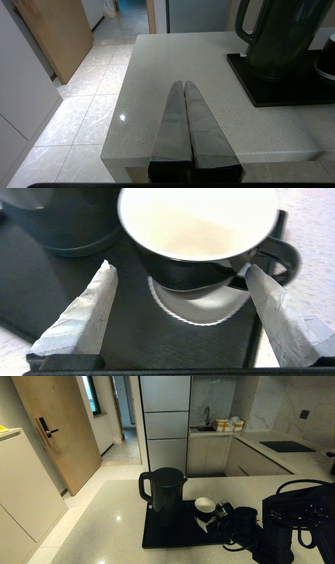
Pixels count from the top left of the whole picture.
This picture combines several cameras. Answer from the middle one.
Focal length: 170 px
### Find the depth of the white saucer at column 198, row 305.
approx. 168 mm

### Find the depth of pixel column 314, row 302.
approx. 171 mm

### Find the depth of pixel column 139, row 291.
approx. 182 mm

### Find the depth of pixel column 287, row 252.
approx. 103 mm

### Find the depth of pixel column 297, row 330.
approx. 75 mm

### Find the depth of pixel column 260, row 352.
approx. 153 mm

